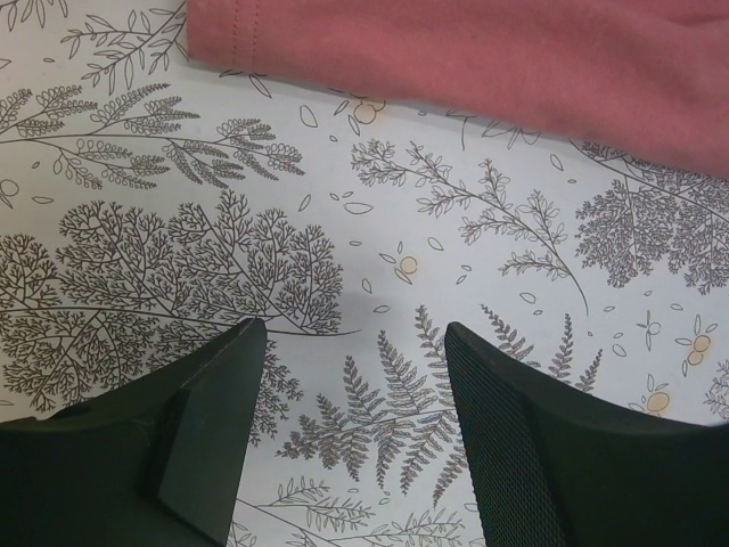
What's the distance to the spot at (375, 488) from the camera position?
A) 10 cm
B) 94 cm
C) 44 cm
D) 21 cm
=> D
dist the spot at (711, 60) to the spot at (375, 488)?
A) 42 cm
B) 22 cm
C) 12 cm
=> B
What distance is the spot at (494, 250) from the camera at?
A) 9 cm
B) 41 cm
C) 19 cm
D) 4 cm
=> C
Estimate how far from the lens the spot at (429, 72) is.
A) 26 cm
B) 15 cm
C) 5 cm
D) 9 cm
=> B
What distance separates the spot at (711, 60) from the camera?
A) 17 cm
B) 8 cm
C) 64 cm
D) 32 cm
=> A
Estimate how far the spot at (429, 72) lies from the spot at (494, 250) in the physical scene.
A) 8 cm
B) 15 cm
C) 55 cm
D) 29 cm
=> A
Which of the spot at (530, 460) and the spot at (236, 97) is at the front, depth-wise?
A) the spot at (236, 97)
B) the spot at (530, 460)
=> B
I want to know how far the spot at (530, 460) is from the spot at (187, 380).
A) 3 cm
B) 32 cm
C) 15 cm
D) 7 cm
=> D
